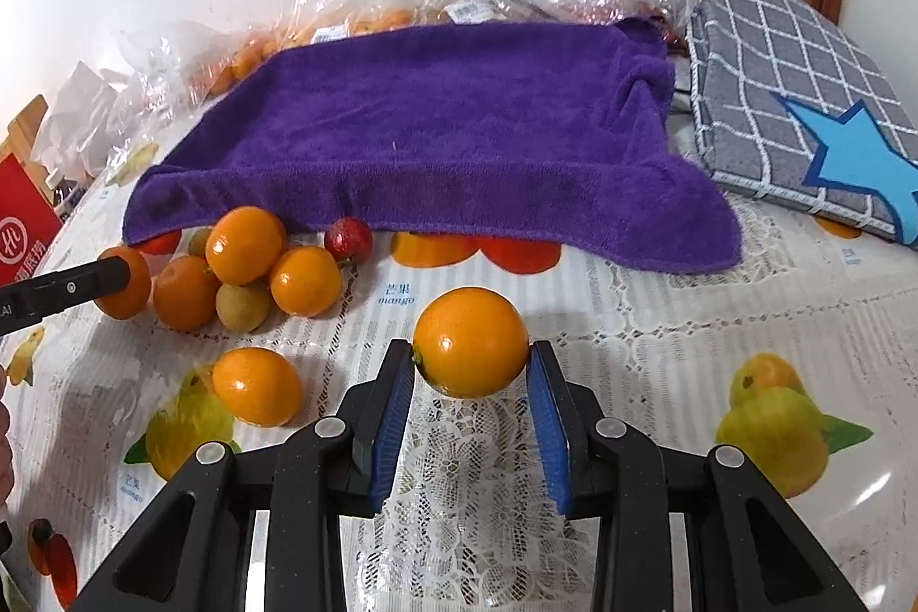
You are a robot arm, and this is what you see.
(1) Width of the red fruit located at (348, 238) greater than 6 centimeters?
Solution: no
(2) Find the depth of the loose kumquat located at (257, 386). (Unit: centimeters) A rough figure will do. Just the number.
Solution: 13
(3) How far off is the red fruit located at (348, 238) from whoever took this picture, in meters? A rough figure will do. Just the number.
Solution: 0.18
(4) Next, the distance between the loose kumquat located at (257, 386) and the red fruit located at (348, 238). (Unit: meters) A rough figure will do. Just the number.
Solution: 0.08
